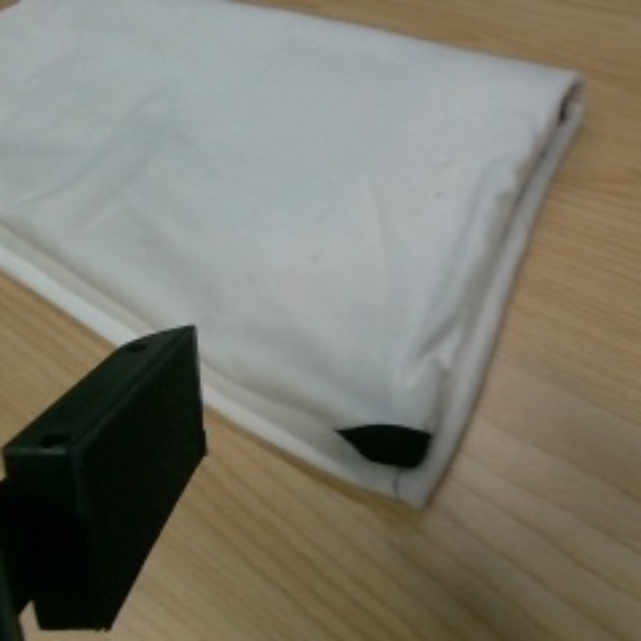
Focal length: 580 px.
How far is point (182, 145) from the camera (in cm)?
23.7
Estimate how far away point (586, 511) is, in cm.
13.9
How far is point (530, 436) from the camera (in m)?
0.153
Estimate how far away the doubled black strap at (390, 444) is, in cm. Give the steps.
True size ≈ 2.2 cm
Endpoints: (339, 434), (426, 451)
Size in pixels = √((426 − 339)² + (451 − 434)²) = 89 px
Depth = focal length × true size ÷ size in pixels = 580 × 2.2 ÷ 89 = 14.3 cm
